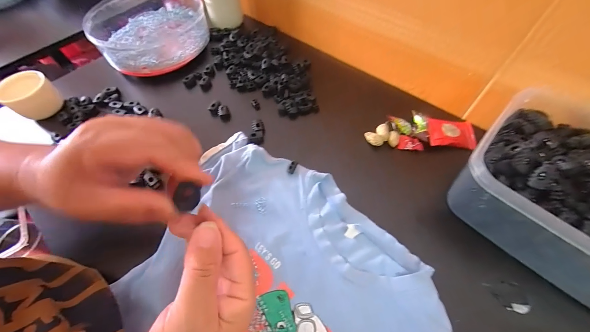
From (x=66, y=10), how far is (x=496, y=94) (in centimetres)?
103.0

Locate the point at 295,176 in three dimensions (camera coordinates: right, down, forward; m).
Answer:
(0.001, 0.014, 0.330)

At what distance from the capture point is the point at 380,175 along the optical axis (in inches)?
15.78

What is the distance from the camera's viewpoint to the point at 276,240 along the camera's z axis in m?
0.290

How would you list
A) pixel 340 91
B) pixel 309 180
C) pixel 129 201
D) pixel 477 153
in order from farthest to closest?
pixel 340 91, pixel 309 180, pixel 477 153, pixel 129 201

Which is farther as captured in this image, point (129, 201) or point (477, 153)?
point (477, 153)

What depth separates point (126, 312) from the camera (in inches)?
10.12

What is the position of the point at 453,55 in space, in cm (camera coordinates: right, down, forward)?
(21.2, -14.8, 33.3)

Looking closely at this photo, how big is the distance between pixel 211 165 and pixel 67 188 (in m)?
0.179

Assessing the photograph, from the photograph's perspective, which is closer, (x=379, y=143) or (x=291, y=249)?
(x=291, y=249)

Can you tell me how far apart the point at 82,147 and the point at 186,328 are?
0.400 feet

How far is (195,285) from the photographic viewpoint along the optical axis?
0.154m

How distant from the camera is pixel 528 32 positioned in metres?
0.267

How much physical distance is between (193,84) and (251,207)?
26.5 cm

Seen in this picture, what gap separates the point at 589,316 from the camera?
0.245 meters

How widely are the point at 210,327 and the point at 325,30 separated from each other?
472 millimetres

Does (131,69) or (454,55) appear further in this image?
(131,69)

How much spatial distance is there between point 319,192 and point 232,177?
0.376 feet

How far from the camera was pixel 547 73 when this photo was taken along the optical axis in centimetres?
27.9

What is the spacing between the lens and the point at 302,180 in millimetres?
326

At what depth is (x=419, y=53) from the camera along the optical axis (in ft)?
1.174

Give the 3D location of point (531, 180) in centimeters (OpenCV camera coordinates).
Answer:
(22.0, 1.3, 23.2)

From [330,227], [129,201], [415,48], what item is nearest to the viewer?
[129,201]
